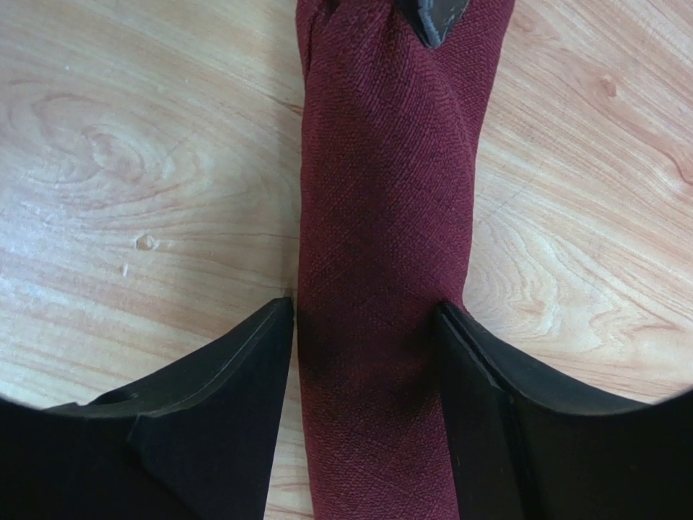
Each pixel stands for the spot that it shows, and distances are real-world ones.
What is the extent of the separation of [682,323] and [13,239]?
264 millimetres

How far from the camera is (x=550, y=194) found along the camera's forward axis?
176mm

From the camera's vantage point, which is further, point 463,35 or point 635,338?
point 635,338

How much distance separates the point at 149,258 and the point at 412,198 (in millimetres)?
79

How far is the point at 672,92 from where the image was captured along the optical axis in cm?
18.4

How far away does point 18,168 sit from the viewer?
12.6cm

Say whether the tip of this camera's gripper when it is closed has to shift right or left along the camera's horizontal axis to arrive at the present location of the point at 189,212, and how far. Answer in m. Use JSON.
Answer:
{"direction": "left", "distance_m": 0.052}

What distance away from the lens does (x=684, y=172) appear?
0.194 metres

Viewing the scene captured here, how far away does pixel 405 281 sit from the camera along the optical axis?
13.8cm

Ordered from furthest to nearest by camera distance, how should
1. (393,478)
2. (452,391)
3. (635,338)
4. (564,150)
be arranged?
(635,338), (564,150), (393,478), (452,391)

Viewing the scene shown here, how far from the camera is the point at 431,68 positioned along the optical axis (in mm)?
131

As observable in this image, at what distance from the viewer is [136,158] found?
0.437ft

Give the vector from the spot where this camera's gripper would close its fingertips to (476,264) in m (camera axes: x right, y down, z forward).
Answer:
(0.044, -0.015, 0.023)

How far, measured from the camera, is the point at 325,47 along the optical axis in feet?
0.420

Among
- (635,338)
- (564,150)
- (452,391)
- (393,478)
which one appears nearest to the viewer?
(452,391)

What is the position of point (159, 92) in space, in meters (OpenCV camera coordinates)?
(-0.052, -0.047, 0.132)

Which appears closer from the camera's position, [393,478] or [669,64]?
[393,478]

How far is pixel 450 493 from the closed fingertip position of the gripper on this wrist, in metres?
0.069

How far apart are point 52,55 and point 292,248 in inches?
3.24

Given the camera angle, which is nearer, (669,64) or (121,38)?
(121,38)

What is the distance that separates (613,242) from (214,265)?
0.522 feet

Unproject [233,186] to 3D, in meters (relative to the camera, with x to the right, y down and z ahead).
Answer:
(-0.034, -0.022, 0.142)

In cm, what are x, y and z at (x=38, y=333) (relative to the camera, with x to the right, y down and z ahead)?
(-8.7, 2.1, 13.4)

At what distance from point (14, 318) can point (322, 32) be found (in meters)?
0.117

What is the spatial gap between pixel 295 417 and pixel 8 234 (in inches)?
4.02

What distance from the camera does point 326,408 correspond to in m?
0.147

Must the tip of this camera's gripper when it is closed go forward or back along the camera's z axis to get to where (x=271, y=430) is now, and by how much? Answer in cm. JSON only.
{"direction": "back", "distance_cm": 2.6}
